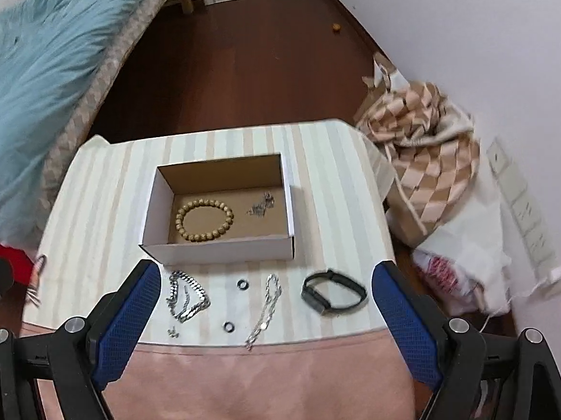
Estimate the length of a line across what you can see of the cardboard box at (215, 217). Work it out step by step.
Real size ~ 13.6 cm
Opposite edges: (212, 160), (218, 263)
Apparent size = sqrt((218 - 212)**2 + (263 - 160)**2) = 103 px
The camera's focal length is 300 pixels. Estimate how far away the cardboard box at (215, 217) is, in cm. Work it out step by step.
Depth = focal length * real size / apparent size = 300 * 13.6 / 103 = 39.6 cm
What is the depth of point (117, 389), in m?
0.278
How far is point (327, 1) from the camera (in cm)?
190.6
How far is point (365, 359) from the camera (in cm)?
28.5
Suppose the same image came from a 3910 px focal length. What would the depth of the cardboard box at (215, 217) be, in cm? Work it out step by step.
Depth = focal length * real size / apparent size = 3910 * 13.6 / 103 = 516.3 cm
